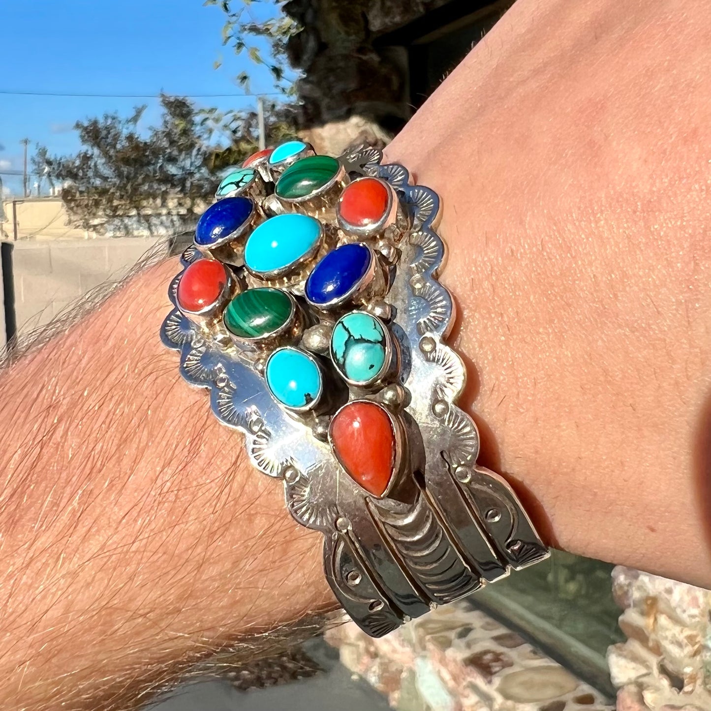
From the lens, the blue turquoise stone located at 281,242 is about 147 millimeters away.
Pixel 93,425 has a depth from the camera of 163 millimeters.
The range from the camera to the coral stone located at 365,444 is 137 millimeters.
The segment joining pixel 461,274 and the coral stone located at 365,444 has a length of 29 millimeters.
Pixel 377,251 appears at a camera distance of 147 millimeters.
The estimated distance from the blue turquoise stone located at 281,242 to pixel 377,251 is 14 millimeters.
